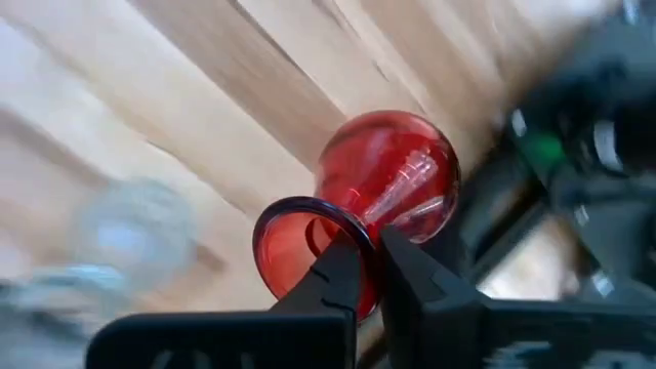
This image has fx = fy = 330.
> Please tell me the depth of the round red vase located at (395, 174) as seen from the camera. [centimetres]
12.0 cm
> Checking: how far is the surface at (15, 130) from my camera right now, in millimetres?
184 mm
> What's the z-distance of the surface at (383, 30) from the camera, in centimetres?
21.7 cm
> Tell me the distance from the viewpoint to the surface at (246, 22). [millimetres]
197 mm
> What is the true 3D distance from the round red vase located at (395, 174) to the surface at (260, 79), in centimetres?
12.7 cm
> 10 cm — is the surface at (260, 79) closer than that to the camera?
no
